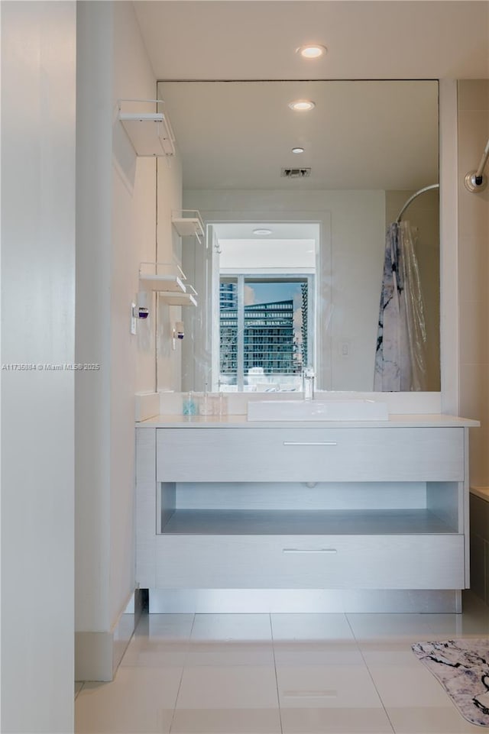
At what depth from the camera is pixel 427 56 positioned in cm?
259

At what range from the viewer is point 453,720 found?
5.48 feet

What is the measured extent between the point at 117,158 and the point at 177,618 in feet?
5.85

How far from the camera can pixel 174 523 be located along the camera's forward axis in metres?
2.50

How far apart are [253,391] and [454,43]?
1721 millimetres

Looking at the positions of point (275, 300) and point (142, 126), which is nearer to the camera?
point (142, 126)

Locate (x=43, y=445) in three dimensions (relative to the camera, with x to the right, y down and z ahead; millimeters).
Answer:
(-337, 132, 1000)

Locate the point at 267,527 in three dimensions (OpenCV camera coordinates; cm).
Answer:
(9, 66, 244)

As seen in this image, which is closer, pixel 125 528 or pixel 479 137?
pixel 125 528

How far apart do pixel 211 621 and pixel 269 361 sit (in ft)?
3.81

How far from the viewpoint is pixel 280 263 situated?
2.81 metres

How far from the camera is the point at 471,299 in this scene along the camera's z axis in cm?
280

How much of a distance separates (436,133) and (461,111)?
0.14 m

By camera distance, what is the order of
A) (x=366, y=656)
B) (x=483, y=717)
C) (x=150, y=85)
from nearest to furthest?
1. (x=483, y=717)
2. (x=366, y=656)
3. (x=150, y=85)

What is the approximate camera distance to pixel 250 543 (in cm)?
233

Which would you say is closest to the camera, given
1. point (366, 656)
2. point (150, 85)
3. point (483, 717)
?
point (483, 717)

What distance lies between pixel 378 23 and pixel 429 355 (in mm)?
1434

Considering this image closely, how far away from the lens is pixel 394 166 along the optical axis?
285 cm

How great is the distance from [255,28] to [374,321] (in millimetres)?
1358

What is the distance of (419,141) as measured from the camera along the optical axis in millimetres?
2836

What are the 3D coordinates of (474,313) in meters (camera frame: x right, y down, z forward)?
(1.08, -0.25, 2.80)

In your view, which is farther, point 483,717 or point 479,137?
point 479,137

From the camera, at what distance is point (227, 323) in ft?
9.27
